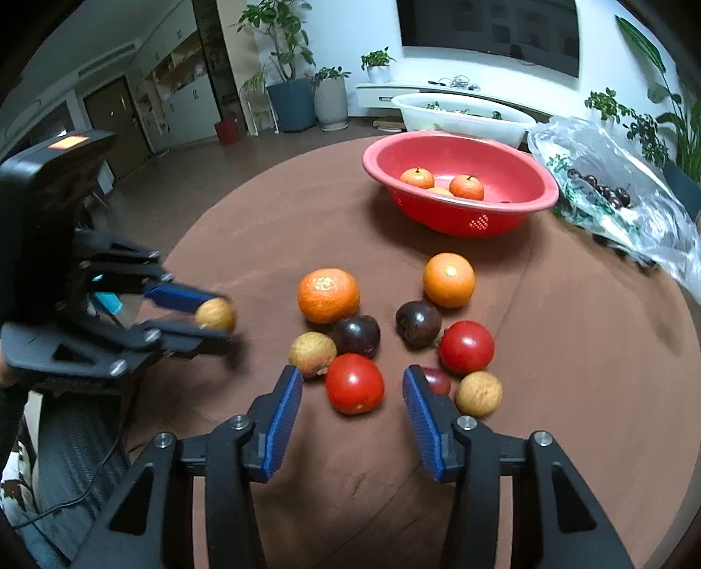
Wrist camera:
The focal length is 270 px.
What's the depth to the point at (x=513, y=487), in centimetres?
Estimated at 6.1 centimetres.
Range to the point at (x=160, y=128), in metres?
2.930 metres or so.
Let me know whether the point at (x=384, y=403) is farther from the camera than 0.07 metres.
Yes.
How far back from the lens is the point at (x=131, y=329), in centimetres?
I'd say 10.6 centimetres.
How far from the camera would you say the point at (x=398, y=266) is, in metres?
Somewhere near 0.212 metres.
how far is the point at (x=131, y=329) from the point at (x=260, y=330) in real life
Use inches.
3.8 inches
